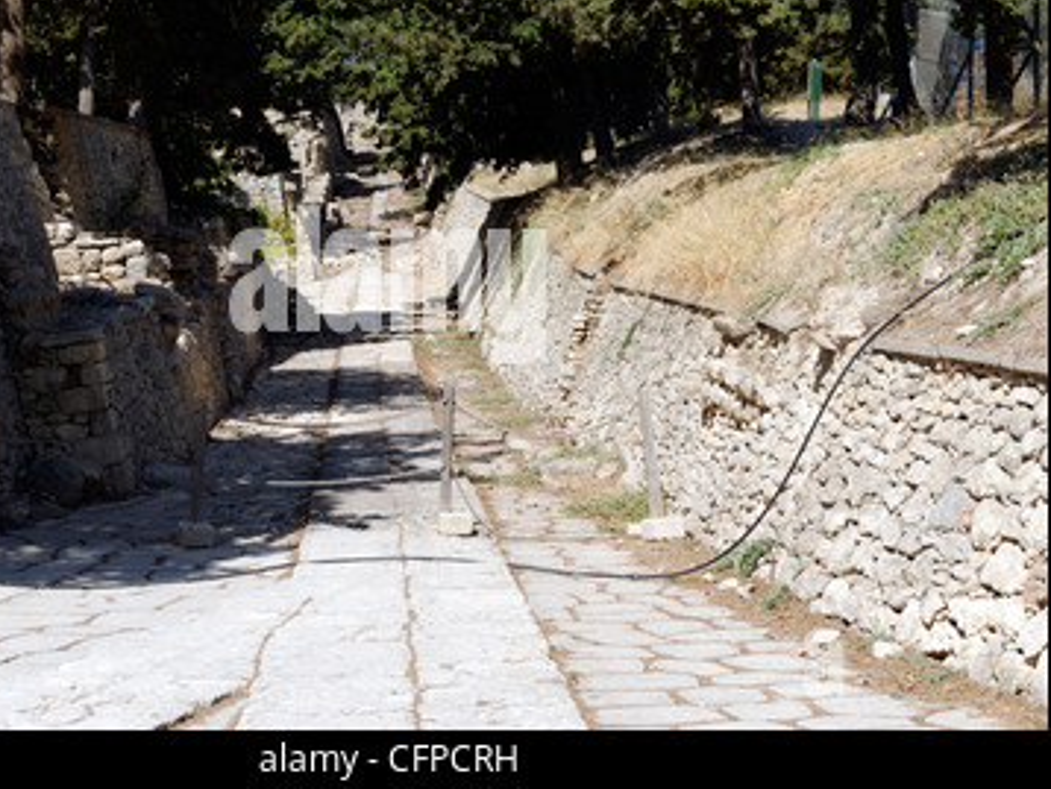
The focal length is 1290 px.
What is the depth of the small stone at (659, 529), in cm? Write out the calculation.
Edges: (638, 529), (685, 526)
Physical span ≈ 38.9 cm
Span in pixels = sqrt((685 - 638)^2 + (529 - 526)^2) = 47 px
Depth = focal length * physical span / span in pixels = 1290 * 38.9 / 47 = 1067.7 cm
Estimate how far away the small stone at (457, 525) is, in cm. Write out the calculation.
Edges: (438, 525), (477, 525)
Physical span ≈ 31.5 cm
Span in pixels = 477 - 438 = 39 px
Depth = focal length * physical span / span in pixels = 1290 * 31.5 / 39 = 1041.9 cm
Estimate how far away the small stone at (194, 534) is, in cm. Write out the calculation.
Edges: (176, 534), (217, 534)
Physical span ≈ 33.6 cm
Span in pixels = 217 - 176 = 41 px
Depth = focal length * physical span / span in pixels = 1290 * 33.6 / 41 = 1057.2 cm
